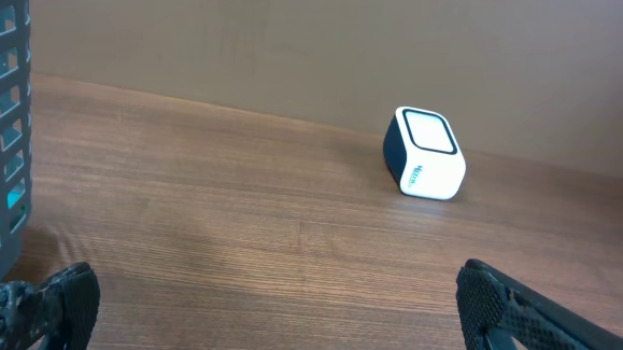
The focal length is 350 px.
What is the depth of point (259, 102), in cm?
62.0
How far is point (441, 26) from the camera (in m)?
0.560
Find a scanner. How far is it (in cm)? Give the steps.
Position in the image: (426, 153)
Endpoints: (383, 146), (465, 161)
Apparent size = √((465 − 383)² + (161 − 146)²) = 83 px
Actual size ≈ 11.8 cm
Distance = focal length × actual size / apparent size = 350 × 11.8 / 83 = 49.8 cm
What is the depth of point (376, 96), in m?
0.620
